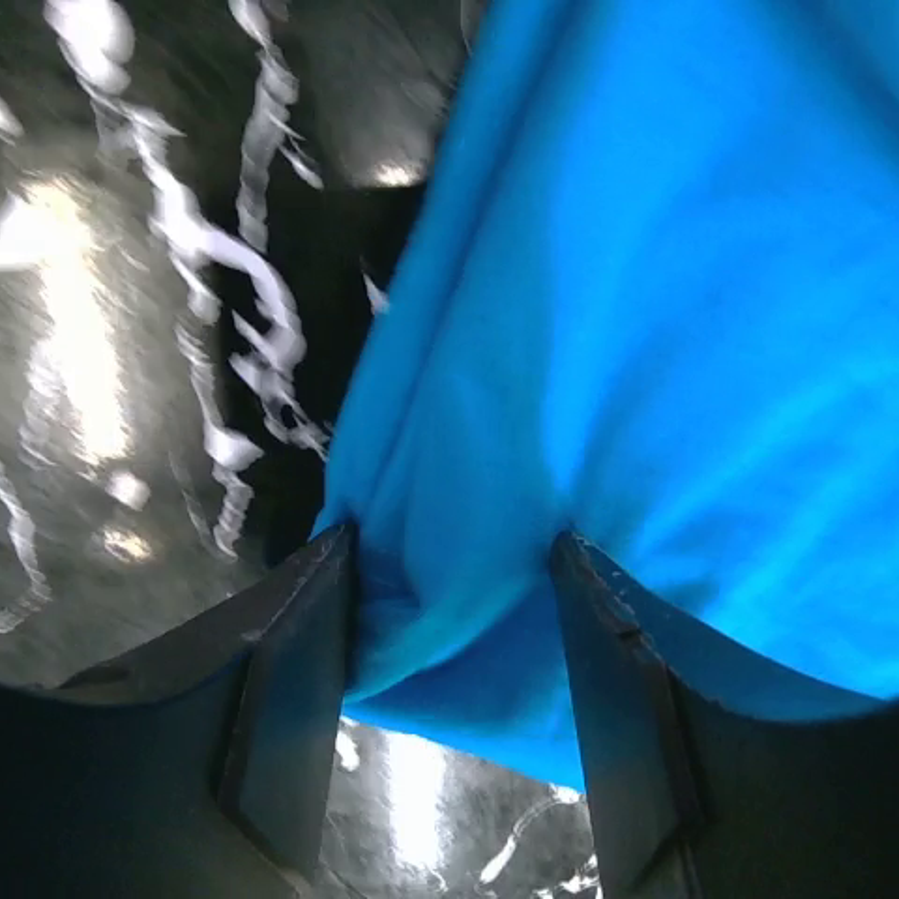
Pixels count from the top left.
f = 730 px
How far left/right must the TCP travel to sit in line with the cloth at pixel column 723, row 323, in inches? Looks like 2.0 inches to the right.
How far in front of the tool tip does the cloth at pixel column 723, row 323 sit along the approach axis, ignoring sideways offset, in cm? Close to 3.0 centimetres.
